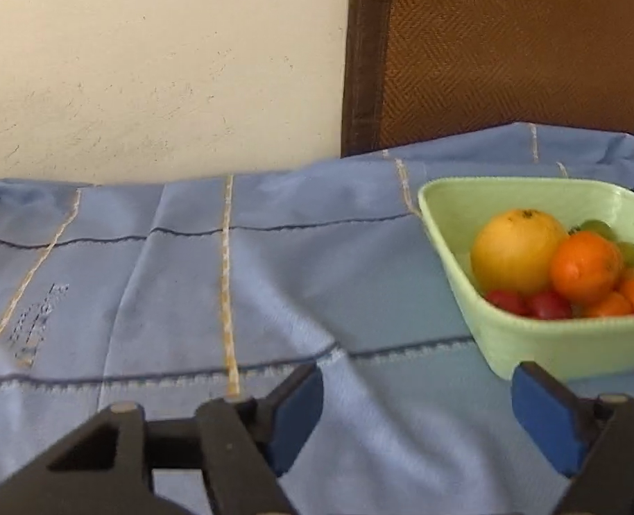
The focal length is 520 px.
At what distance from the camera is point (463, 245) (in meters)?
0.354

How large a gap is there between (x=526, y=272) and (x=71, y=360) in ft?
0.868

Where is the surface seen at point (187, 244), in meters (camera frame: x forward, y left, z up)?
(0.385, 0.099, 0.009)

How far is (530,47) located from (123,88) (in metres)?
0.390

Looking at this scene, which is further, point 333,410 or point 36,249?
point 36,249

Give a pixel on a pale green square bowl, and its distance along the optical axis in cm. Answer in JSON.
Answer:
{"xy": [592, 344], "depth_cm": 21.5}

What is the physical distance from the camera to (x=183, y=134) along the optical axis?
0.470 meters

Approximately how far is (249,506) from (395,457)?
0.160m

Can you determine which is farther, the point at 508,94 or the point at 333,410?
the point at 508,94

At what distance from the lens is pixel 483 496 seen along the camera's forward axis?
18.8 cm

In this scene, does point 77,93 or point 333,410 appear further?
point 77,93

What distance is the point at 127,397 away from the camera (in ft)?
0.812

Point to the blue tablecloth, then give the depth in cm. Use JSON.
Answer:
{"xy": [134, 276], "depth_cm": 34.2}

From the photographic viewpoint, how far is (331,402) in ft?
0.794

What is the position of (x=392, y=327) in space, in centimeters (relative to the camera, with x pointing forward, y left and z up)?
(29.2, -4.3, -4.0)

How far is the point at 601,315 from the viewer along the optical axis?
0.251 metres

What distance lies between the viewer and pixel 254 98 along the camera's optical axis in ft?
1.521

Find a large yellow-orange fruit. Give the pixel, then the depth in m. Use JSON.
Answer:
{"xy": [517, 252], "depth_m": 0.276}

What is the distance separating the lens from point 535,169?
1.504 feet

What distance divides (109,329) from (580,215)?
0.337 m

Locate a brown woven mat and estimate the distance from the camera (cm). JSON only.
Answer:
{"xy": [509, 19], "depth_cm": 42.7}
